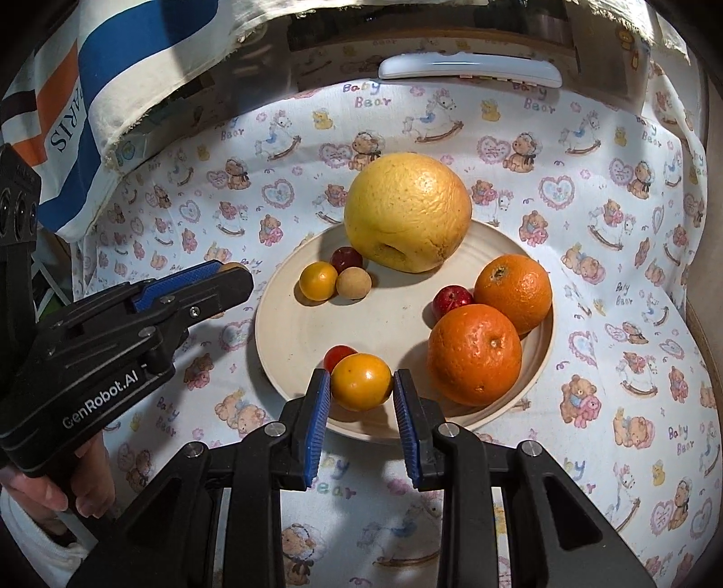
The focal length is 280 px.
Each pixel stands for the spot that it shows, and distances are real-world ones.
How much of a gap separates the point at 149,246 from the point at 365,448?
416 millimetres

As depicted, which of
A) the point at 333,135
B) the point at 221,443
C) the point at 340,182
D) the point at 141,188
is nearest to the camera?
the point at 221,443

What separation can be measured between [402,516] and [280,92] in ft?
1.093

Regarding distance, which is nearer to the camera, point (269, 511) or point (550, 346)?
point (269, 511)

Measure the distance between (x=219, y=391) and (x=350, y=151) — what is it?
0.215 m

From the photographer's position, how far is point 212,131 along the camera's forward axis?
0.205 meters

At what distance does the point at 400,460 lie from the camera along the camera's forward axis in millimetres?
127

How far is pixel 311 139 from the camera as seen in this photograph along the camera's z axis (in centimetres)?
20.2

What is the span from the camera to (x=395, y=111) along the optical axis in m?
0.175

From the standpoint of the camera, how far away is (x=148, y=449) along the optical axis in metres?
0.142

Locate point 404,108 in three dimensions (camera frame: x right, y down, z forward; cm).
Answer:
(3.2, -15.0, 17.1)

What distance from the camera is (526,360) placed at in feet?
0.442

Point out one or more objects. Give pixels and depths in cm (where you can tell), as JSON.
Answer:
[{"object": "small orange-yellow fruit", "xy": [360, 381], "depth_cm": 11.4}, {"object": "small red fruit", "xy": [452, 300], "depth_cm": 16.1}, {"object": "small yellow fruit", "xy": [317, 281], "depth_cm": 19.5}, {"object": "large yellow pomelo", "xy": [407, 211], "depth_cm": 15.6}, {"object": "dark red fruit", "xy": [346, 258], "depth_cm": 21.2}, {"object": "red cherry tomato", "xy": [338, 354]}]

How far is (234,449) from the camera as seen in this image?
2.69 inches

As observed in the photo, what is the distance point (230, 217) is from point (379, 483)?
298 millimetres

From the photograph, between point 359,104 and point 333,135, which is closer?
point 359,104

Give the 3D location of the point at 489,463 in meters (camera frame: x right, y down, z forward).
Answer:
(0.036, 0.045, 0.063)

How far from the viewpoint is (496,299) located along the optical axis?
13.9 centimetres
